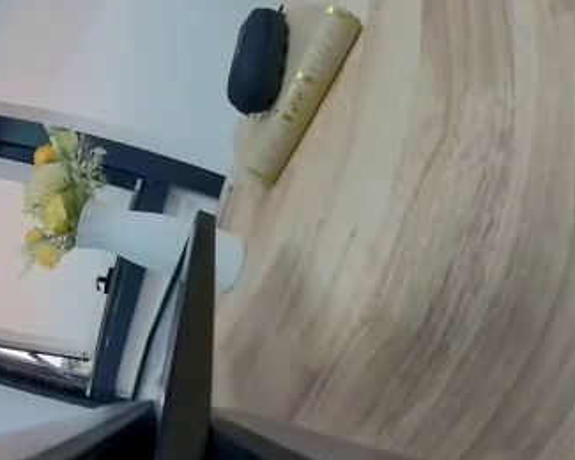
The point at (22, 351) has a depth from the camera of 653 millimeters.
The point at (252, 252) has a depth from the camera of 366 millimeters.
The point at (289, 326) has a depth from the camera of 247 millimeters.
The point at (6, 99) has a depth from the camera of 533 millimeters.
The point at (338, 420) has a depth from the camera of 163 millimeters.
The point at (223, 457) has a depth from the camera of 69 millimeters.
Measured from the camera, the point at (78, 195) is 278 millimeters away.
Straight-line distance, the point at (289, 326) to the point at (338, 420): 99 millimeters.
